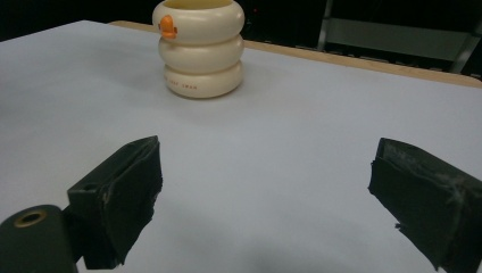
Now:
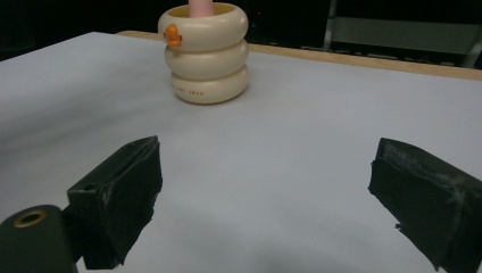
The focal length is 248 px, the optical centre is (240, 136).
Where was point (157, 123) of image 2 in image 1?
[148, 116]
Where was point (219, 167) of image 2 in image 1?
[211, 163]
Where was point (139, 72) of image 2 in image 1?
[131, 63]
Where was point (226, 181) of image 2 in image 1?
[218, 176]
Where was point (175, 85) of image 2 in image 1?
[168, 78]
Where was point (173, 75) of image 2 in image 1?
[166, 68]
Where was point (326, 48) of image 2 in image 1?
[320, 48]
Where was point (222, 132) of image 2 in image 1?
[214, 127]
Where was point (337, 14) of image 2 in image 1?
[331, 15]
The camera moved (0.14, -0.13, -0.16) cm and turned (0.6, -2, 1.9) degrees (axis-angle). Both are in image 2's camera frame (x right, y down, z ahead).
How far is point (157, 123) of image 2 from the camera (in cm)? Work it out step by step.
Match in image 1: (148, 116)
Lens distortion: small
Corrected for the turn = (148, 116) rotated by (-0.6, 2, -1.9) degrees = (157, 122)
Parallax in y = 122 - 123 = -1 px, too small to triangulate
Depth ≈ 27.8 cm
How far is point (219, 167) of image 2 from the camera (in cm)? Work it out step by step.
Match in image 1: (211, 163)
Lens distortion: small
Corrected for the turn = (211, 163) rotated by (-0.6, 2, -1.9) degrees = (221, 166)
Parallax in x = 221 - 219 = 2 px, too small to triangulate
Depth ≈ 21.9 cm
